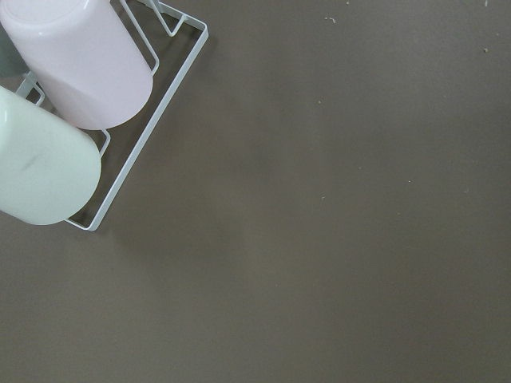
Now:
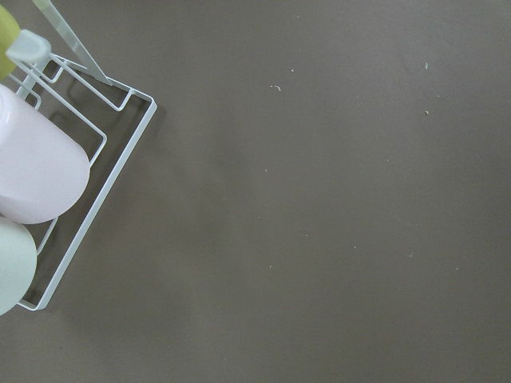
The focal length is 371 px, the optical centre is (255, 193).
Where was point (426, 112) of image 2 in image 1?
[485, 49]
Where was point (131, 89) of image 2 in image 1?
[183, 15]
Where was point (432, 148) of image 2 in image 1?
[490, 86]
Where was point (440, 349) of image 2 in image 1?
[493, 286]
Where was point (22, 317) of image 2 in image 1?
[73, 238]
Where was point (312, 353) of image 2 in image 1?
[363, 284]
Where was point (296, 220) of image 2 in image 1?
[349, 153]
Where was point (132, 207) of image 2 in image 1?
[183, 134]
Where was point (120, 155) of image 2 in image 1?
[171, 82]
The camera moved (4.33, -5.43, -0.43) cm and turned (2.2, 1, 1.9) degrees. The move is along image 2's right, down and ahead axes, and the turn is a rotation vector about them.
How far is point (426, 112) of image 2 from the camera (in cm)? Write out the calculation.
Same point in image 1: (485, 49)
Lens distortion: small
Corrected for the turn = (485, 49) rotated by (-2.2, -1, -1.9) degrees = (468, 59)
Disparity in y = 59 - 112 = -53 px
Pixels from centre = 59 - 193 = -134 px
Depth = (focal length * move down - pixels from centre * move ahead) / disparity = (371 * (-5.43) - (-134) * (-0.43)) / (-53) = (-2014.53 - 57.62) / (-53) = -2072.15 / (-53) = 39.1 cm
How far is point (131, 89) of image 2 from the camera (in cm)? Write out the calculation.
Same point in image 1: (183, 15)
Lens distortion: small
Corrected for the turn = (183, 15) rotated by (-2.2, -1, -1.9) degrees = (172, 34)
Disparity in y = 34 - 89 = -55 px
Pixels from centre = 34 - 193 = -159 px
Depth = (focal length * move down - pixels from centre * move ahead) / disparity = (371 * (-5.43) - (-159) * (-0.43)) / (-55) = (-2014.53 - 68.37) / (-55) = -2082.9 / (-55) = 37.9 cm
